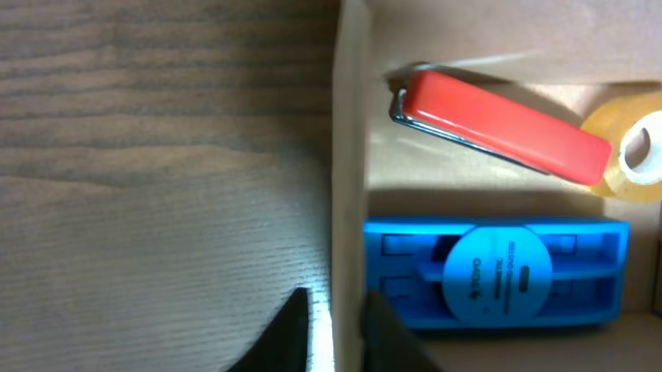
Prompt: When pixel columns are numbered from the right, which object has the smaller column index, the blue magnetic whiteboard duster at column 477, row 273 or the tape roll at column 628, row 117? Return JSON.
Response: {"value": "the tape roll"}

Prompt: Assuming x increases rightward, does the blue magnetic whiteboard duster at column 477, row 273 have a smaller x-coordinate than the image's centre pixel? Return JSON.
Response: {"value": "no"}

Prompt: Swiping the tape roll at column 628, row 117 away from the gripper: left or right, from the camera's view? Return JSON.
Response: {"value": "right"}

